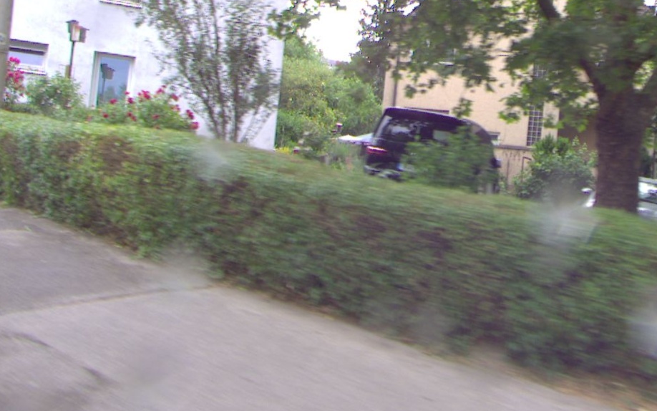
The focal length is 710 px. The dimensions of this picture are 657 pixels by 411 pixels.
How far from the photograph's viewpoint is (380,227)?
4.84 metres

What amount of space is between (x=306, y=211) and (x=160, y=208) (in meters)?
1.81

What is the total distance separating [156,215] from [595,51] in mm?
4718

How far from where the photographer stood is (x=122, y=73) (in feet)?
58.6

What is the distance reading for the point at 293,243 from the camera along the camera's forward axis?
17.9ft

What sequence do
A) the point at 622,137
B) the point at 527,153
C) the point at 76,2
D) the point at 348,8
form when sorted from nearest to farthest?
1. the point at 622,137
2. the point at 348,8
3. the point at 76,2
4. the point at 527,153

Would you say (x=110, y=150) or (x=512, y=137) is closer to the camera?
(x=110, y=150)

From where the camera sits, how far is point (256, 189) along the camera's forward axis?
18.3 feet

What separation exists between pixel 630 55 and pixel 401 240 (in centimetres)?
494

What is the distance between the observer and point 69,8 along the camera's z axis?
17252 millimetres

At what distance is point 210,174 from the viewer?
5.93 meters

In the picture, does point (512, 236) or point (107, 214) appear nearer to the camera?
point (512, 236)

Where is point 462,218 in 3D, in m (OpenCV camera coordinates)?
(0.86, 0.08, 4.45)

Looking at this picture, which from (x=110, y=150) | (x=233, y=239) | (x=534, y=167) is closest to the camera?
(x=233, y=239)

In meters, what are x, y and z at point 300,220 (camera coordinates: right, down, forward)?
(-0.19, 0.10, 5.34)

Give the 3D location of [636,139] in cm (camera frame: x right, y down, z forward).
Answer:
(437, -89, 949)

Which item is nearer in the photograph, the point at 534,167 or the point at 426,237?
the point at 426,237

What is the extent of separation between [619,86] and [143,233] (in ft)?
16.8

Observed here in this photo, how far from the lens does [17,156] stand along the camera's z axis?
340 inches

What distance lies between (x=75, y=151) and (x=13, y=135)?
145cm

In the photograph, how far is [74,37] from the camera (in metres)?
14.0

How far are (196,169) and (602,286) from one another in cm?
345

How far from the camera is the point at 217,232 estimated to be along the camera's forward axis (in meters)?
6.15
